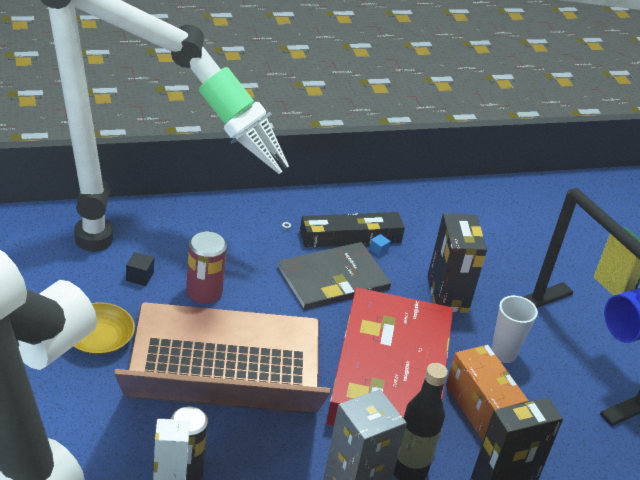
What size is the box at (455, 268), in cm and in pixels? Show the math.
Real span ≈ 17.3 cm
Endpoints: (446, 305), (469, 214)
Span in the image = √((469 - 446)² + (305 - 214)²) = 94 px
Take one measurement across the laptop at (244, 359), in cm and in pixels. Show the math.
Real span ≈ 31.5 cm
Endpoints: (132, 349), (317, 366)
Span in the image = √((317 - 132)² + (366 - 349)²) = 186 px
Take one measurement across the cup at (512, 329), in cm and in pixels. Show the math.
Real span ≈ 5.7 cm
Endpoints: (497, 322), (526, 336)
Span in the image = √((526 - 497)² + (336 - 322)²) = 32 px
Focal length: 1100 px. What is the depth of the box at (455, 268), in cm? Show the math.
Depth = focal length × real span / span in the image = 1100 × 17.3 / 94 = 202.4 cm
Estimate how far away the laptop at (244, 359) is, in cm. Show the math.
Depth = focal length × real span / span in the image = 1100 × 31.5 / 186 = 186.3 cm
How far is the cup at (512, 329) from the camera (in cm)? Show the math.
Depth = focal length × real span / span in the image = 1100 × 5.7 / 32 = 195.9 cm
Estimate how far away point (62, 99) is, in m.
3.67
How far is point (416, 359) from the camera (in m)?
1.86
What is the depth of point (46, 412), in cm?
174.9
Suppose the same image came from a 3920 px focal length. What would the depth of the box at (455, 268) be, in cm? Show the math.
Depth = focal length × real span / span in the image = 3920 × 17.3 / 94 = 721.4 cm
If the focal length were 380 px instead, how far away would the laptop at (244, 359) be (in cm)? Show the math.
Depth = focal length × real span / span in the image = 380 × 31.5 / 186 = 64.4 cm
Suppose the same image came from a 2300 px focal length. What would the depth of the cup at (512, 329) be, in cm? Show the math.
Depth = focal length × real span / span in the image = 2300 × 5.7 / 32 = 409.7 cm
